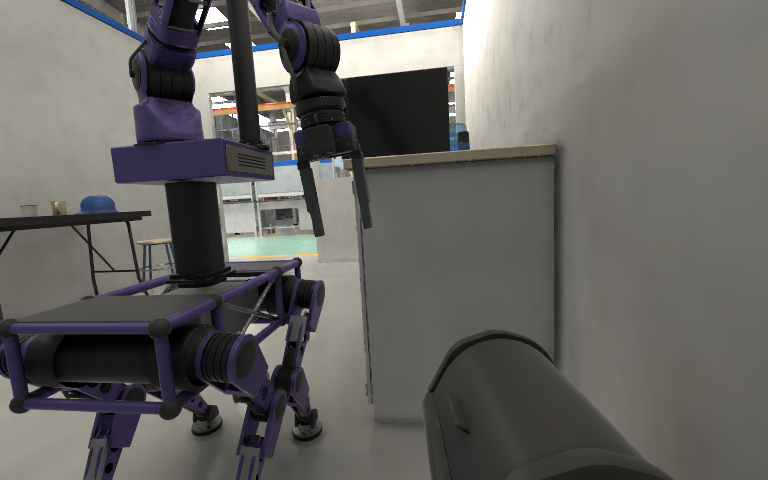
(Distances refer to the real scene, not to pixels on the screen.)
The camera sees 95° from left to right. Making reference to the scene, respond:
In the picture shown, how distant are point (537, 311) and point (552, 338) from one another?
0.093 metres

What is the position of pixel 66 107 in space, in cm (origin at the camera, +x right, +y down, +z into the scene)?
(-262.9, -109.7, 294.3)

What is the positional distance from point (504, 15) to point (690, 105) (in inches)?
56.84

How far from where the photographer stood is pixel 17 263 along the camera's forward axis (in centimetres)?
255.9

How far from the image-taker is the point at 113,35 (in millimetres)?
3405

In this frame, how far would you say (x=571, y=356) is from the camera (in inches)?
37.30

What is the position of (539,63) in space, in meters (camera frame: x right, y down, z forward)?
(0.493, -0.560, 1.128)

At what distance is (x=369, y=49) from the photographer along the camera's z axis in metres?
3.926

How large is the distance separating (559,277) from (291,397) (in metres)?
0.835

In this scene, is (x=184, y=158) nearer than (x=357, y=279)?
Yes

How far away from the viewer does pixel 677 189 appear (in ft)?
1.654

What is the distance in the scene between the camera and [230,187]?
27.868 ft

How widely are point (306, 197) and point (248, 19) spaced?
2.156 ft

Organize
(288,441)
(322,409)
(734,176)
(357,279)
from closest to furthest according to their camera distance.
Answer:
(734,176) < (288,441) < (322,409) < (357,279)

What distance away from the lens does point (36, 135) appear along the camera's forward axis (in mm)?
2713

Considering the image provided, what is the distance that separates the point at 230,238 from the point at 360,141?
8.071m

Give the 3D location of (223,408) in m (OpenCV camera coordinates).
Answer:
(-0.586, 0.616, 1.299)

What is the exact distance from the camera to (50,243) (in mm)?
2781

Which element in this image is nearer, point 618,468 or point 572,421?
point 618,468

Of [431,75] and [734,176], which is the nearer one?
[734,176]

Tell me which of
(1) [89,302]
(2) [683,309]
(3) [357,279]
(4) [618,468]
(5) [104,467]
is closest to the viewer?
(4) [618,468]

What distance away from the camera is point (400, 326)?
111.4 centimetres

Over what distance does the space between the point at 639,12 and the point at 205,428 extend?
150.9cm
